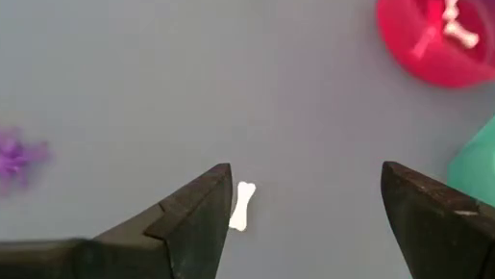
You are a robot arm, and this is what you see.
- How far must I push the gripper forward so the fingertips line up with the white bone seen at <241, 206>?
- ~4.5 cm
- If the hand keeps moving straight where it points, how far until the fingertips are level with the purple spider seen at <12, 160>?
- ~4.0 cm
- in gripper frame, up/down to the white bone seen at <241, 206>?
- down: 4.0 cm
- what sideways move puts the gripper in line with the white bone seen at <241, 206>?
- left: 2.9 cm
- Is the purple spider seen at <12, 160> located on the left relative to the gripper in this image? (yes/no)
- yes
